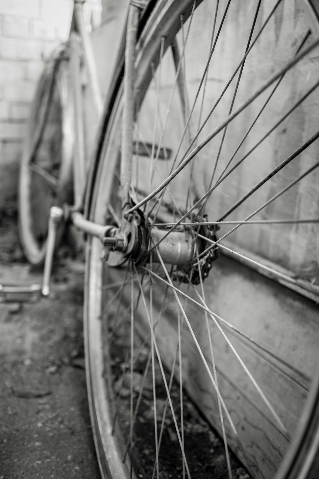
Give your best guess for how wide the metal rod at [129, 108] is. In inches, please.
0.5 in
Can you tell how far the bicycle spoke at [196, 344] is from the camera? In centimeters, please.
59.4 cm
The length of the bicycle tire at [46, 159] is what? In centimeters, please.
56.8 cm
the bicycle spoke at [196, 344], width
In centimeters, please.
0.2 cm
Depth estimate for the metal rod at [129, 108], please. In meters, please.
0.738 m
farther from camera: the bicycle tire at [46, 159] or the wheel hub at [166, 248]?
The bicycle tire
